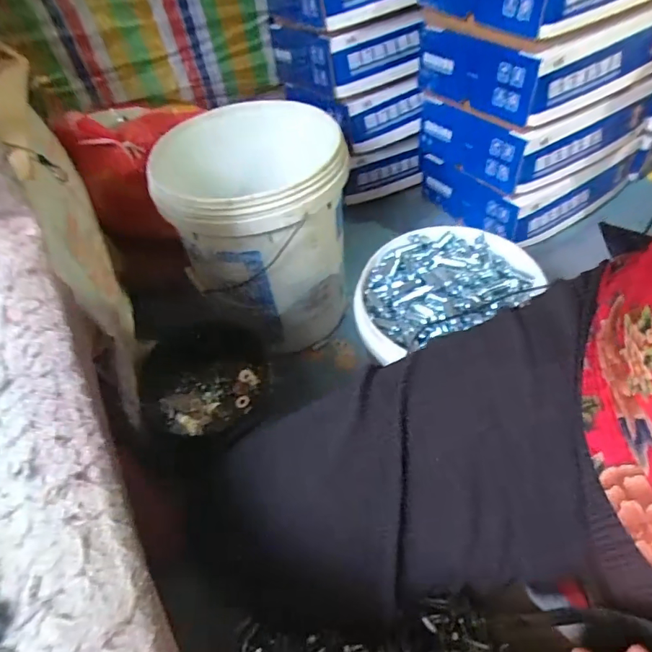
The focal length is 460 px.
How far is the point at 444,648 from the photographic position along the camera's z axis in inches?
22.15

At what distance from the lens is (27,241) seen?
373mm

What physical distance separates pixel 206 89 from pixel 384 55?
0.497 m

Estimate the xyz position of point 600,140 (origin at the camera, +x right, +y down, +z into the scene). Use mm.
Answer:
(552, -374, 932)

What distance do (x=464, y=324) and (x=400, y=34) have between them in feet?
2.284

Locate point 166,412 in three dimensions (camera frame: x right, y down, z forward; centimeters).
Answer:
(-25.0, 13.6, 72.4)

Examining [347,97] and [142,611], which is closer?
[142,611]

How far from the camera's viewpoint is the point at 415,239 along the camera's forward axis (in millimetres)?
720

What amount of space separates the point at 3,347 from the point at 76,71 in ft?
3.302

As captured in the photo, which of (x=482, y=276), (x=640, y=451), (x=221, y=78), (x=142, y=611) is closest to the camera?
(x=142, y=611)

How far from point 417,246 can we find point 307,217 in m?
0.178

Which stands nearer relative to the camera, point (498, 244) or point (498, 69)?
point (498, 244)

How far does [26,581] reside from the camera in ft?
0.697

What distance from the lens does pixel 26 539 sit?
0.735ft

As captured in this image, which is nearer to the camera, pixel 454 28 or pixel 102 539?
pixel 102 539

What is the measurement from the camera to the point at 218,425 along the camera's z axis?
69.7 centimetres

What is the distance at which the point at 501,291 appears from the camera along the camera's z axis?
2.128 feet

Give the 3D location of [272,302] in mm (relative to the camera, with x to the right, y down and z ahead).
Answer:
(-89, -40, 781)

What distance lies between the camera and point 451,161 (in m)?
1.021

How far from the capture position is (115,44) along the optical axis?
1036 mm

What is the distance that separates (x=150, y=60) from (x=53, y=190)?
0.723 metres

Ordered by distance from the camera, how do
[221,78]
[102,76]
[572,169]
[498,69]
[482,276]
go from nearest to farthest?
[482,276] → [498,69] → [572,169] → [102,76] → [221,78]

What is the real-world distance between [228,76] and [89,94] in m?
0.343
